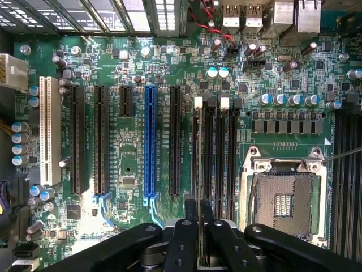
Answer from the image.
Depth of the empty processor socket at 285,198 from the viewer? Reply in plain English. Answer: From where the picture was taken, the empty processor socket at 285,198 is about 0.194 meters away.
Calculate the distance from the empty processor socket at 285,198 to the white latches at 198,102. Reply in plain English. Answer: Measured in 3D, the distance from the empty processor socket at 285,198 to the white latches at 198,102 is 0.114 meters.
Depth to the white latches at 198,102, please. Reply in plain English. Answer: The white latches at 198,102 is at a depth of 0.173 meters.
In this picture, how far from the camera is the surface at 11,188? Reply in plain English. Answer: Looking through the camera, the surface at 11,188 is about 0.169 meters away.
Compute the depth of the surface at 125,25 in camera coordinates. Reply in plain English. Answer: The camera is separated from the surface at 125,25 by 0.173 meters.
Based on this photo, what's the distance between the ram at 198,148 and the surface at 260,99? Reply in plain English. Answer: The Euclidean distance from the ram at 198,148 to the surface at 260,99 measures 0.067 meters.
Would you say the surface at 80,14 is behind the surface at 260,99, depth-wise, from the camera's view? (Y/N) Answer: N.
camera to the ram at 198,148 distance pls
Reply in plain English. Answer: The ram at 198,148 is at a depth of 0.190 meters.
